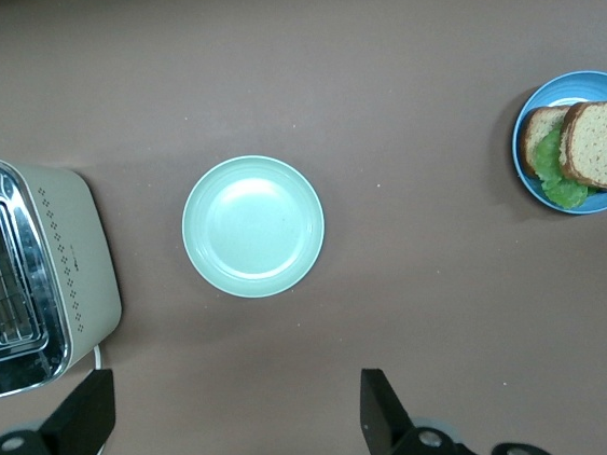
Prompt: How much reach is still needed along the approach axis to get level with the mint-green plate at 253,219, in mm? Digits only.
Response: 438

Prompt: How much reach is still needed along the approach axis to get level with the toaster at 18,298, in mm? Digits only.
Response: 266

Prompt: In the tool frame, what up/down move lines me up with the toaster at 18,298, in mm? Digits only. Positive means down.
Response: 44

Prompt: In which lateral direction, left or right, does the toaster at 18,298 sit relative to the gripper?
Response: left

